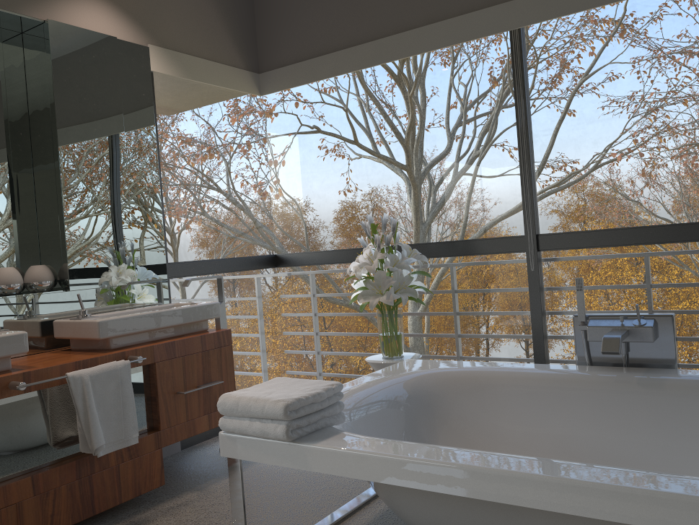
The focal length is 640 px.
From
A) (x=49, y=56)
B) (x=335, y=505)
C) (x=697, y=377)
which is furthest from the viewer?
(x=49, y=56)

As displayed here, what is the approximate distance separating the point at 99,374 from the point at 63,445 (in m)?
0.33

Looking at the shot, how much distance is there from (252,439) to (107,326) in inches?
44.1

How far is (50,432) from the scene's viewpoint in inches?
102

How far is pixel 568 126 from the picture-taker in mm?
5165

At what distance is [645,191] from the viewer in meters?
4.70

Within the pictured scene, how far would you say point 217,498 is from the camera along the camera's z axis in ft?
9.55

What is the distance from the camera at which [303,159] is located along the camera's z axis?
22.8ft

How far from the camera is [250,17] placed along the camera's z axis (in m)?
4.36

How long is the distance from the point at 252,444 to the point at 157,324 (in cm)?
120

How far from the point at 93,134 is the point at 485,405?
2340 millimetres

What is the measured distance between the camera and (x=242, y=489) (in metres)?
2.11

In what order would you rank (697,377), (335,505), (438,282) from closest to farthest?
(697,377)
(335,505)
(438,282)

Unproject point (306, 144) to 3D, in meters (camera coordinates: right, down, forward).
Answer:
(-0.46, -1.27, 6.88)

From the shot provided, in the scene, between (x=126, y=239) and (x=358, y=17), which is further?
(x=358, y=17)

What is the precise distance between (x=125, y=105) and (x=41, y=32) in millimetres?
527

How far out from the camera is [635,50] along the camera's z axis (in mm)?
4924

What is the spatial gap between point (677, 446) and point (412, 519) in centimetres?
103

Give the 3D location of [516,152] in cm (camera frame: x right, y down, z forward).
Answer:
(140, -92, 534)

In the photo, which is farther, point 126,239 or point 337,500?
point 126,239

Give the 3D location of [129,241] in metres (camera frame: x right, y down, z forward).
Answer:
(-1.18, -0.11, 3.42)

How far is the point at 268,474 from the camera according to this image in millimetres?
3185
